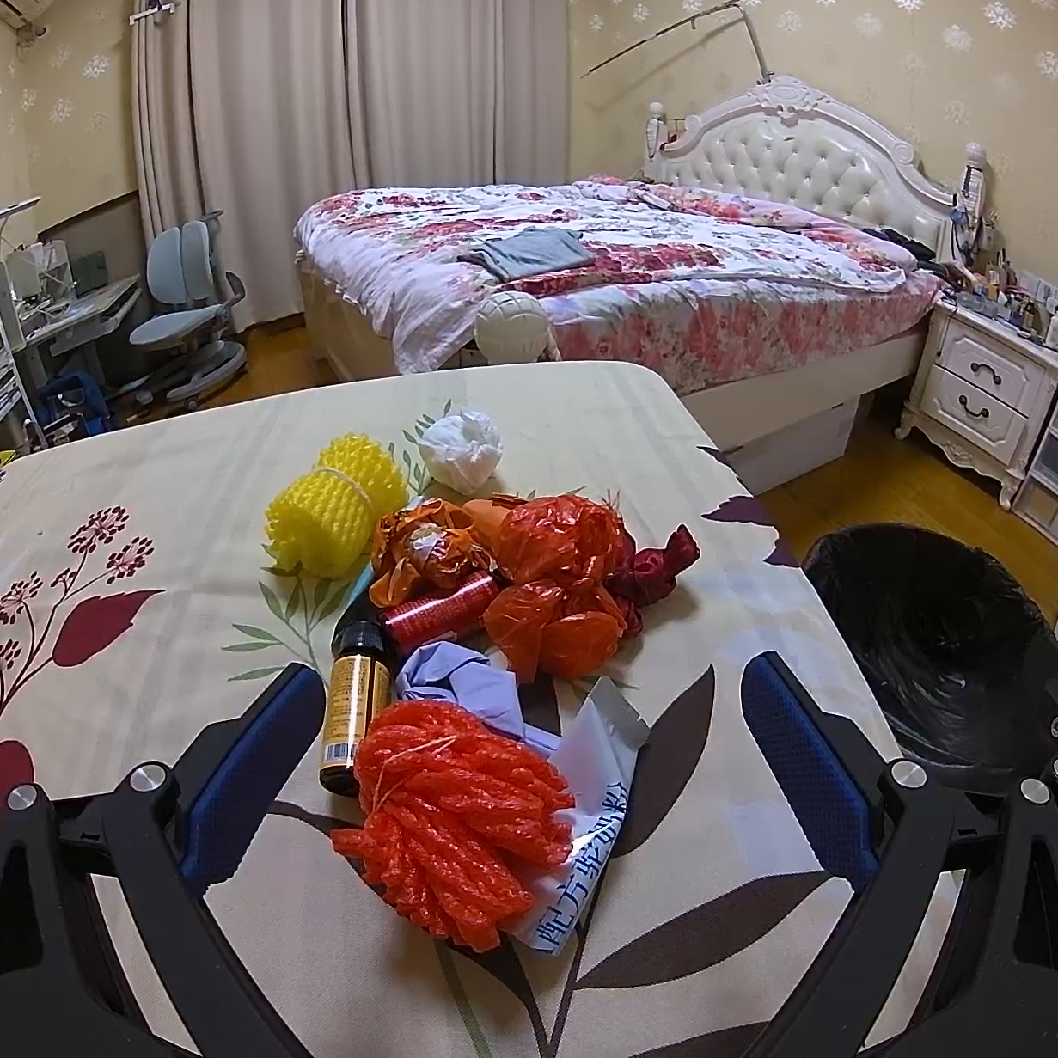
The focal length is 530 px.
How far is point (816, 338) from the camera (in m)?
1.018
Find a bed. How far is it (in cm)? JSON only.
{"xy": [609, 296], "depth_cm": 72.6}
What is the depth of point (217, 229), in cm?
196.3
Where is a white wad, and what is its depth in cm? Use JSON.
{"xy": [463, 449], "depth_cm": 28.7}
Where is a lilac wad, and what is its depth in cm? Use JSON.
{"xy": [463, 681], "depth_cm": 18.7}
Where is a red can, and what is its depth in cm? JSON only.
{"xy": [437, 616], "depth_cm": 21.0}
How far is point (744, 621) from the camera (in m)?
0.232
